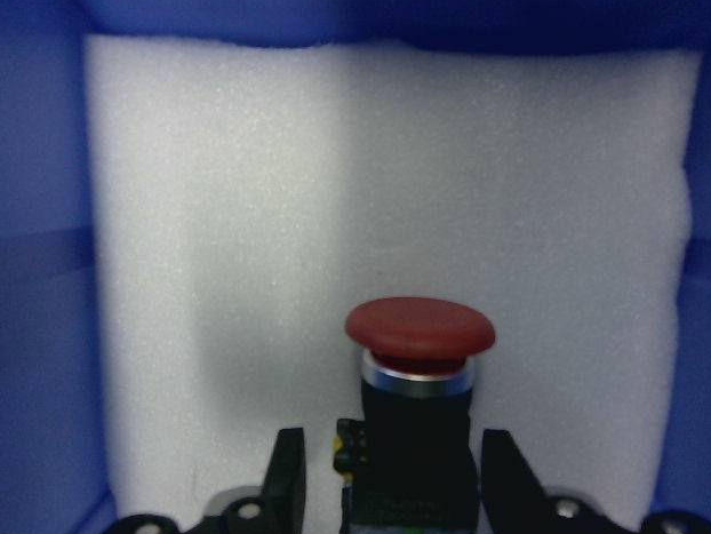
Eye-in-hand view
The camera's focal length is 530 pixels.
which of point 516,324 and the red-capped button located at 414,408 does the camera see from farther away
Answer in a sentence.
=> The farther one is point 516,324.
Give me the depth of point 479,494. A rough figure will do. Tell me briefly.
=> About 134 mm from the camera.
How far do you reckon the red-capped button located at 414,408 is from point 121,521? A rough figure will do. Tell me briefly.
=> Just about 67 mm.
